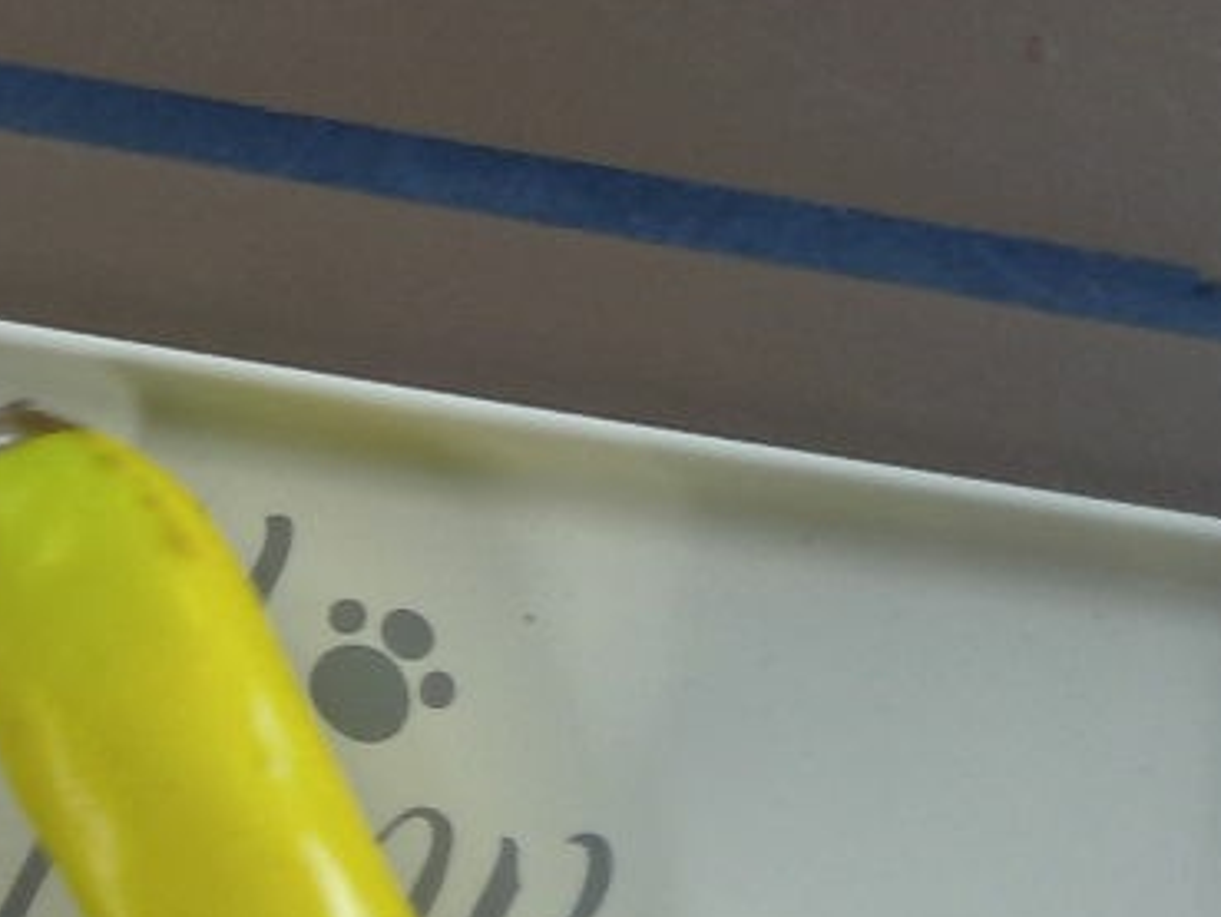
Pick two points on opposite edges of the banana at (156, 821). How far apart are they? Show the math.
Physical size ≈ 3.4 cm
Endpoints: (59, 867), (326, 743)
Size in pixels = √((326 − 59)² + (867 − 743)²) = 294 px
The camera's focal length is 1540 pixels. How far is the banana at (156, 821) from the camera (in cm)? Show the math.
Distance = focal length × physical size / size in pixels = 1540 × 3.4 / 294 = 17.8 cm
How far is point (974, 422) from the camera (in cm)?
21.7
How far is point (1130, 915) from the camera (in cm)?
20.6
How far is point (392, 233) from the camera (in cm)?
22.1
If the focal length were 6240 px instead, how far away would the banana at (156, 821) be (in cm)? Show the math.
Distance = focal length × physical size / size in pixels = 6240 × 3.4 / 294 = 72.2 cm
